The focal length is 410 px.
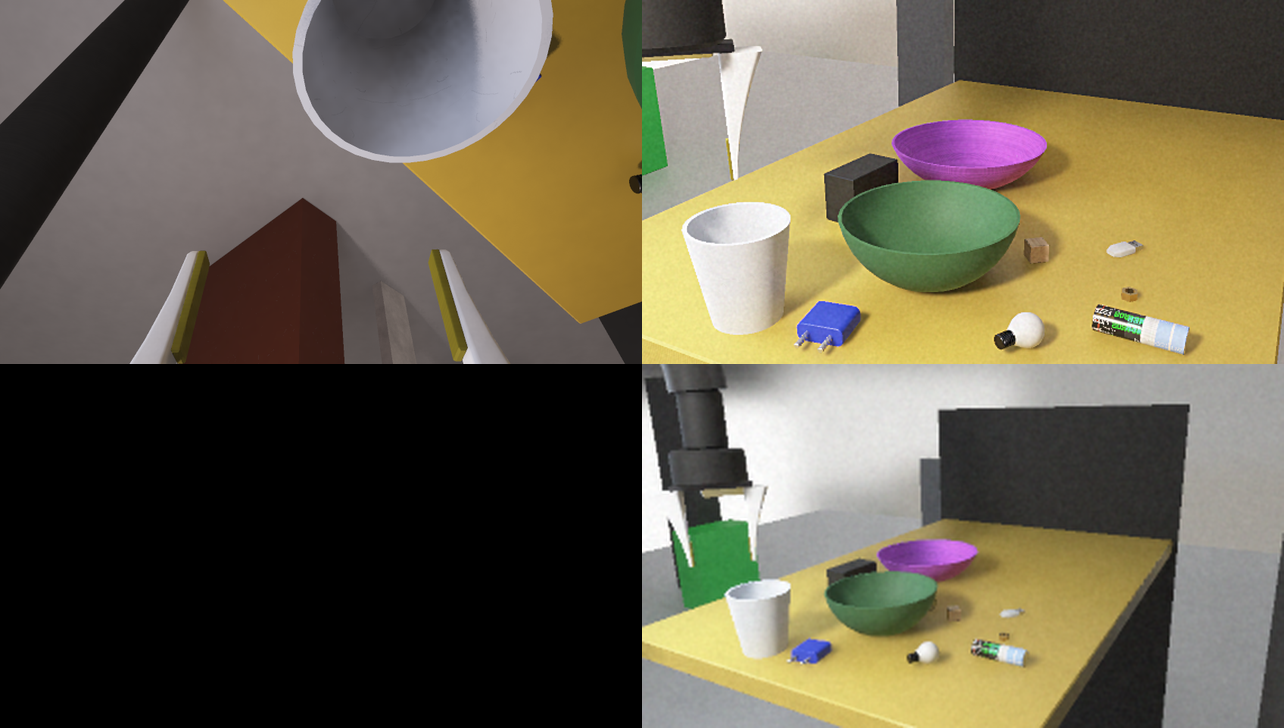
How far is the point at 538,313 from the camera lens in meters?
2.191

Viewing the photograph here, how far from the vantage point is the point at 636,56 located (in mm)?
152

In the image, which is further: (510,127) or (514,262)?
(514,262)

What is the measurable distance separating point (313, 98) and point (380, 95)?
0.045 m

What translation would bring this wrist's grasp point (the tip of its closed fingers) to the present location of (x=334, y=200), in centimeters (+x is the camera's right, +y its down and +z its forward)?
(5.2, 5.5, 147.6)

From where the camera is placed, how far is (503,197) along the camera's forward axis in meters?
0.283

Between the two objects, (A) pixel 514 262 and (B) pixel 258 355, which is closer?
(A) pixel 514 262

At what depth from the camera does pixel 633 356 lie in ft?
1.762

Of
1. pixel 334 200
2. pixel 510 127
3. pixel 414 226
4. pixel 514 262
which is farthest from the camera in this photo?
pixel 414 226

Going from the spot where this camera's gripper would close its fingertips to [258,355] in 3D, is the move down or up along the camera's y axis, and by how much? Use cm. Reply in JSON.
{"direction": "down", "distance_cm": 50.8}

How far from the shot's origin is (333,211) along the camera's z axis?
64.18 inches

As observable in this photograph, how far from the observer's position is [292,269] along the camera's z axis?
53.40 inches

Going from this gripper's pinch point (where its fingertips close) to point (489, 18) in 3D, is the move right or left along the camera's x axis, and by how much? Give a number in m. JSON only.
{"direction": "right", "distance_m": 0.062}

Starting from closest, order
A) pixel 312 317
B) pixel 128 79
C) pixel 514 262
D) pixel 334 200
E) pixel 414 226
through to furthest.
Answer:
1. pixel 514 262
2. pixel 128 79
3. pixel 312 317
4. pixel 334 200
5. pixel 414 226

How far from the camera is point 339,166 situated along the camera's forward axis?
1.474 m

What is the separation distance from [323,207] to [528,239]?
51.54 inches

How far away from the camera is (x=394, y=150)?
15.4cm

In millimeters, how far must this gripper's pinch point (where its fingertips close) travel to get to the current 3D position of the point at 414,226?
1639

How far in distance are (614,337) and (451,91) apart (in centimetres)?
59.0

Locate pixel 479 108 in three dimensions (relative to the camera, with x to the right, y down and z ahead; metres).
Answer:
(0.058, -0.027, 0.149)

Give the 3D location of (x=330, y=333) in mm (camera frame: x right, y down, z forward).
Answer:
(29, 467, 1259)

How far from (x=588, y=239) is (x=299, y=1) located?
28.3cm

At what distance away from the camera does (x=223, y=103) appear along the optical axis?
4.229ft

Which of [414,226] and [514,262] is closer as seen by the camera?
[514,262]

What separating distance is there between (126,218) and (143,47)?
115.1cm

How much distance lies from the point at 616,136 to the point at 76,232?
1.884 metres

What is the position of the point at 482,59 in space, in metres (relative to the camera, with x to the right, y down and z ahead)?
(0.061, -0.046, 0.153)
